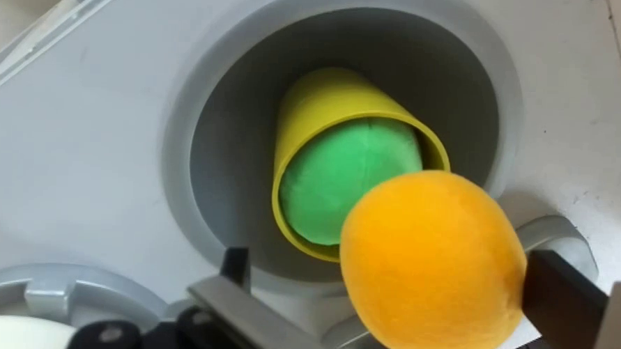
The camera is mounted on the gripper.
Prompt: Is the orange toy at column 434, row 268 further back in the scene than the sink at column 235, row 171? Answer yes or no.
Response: No.

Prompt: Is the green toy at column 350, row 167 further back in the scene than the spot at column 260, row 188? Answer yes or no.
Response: No.

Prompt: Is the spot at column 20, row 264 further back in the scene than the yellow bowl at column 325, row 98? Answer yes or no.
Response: Yes.

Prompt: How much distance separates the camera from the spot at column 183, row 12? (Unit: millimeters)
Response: 186 millimeters.

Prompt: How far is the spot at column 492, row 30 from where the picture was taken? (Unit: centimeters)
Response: 21.0 centimeters.

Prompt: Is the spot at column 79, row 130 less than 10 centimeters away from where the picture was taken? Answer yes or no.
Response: No.

